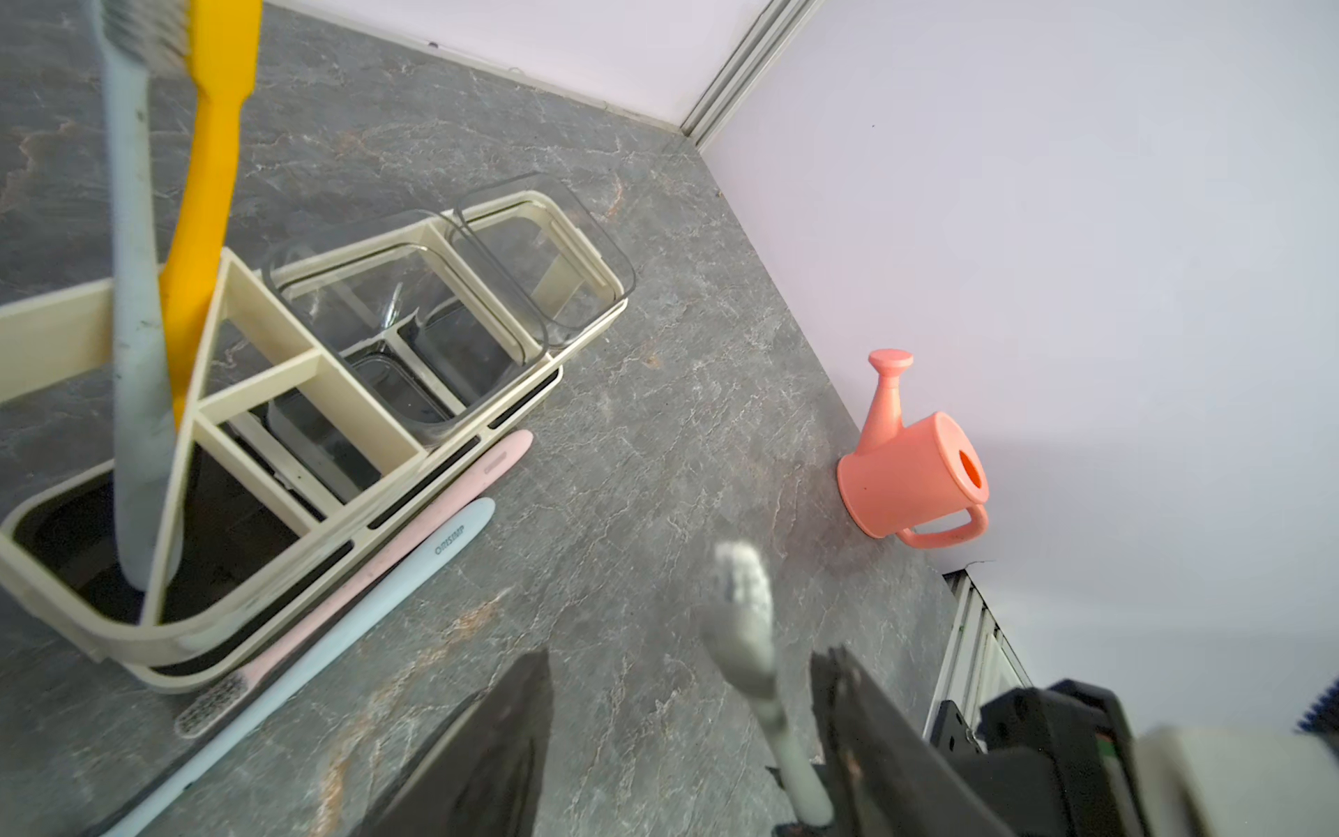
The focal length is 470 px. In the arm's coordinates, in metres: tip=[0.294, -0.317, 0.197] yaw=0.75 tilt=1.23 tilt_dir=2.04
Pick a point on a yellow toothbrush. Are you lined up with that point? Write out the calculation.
Yellow toothbrush: pixel (220, 50)
Where the gripper would land if it went straight down: (422, 746)
Error right in the image ≈ -0.121 m
Error up in the image ≈ 0.100 m
Image right, in the arm's axes = (cos(yaw), sin(yaw)) = (cos(0.75), sin(0.75)) = (0.732, 0.682)
Image up, in the arm's axes = (-sin(yaw), cos(yaw)) = (-0.682, 0.732)
Move = error right × image right + error up × image up = -0.121 × (0.732, 0.682) + 0.100 × (-0.682, 0.732) = (-0.157, -0.009) m
Target = tip + move = (0.294, -0.317) + (-0.157, -0.009) = (0.137, -0.326) m
Distance to move = √((-0.157)² + (-0.009)²) = 0.157 m
Lined up (within 0.02 m)? 0.157 ≥ 0.02, so no
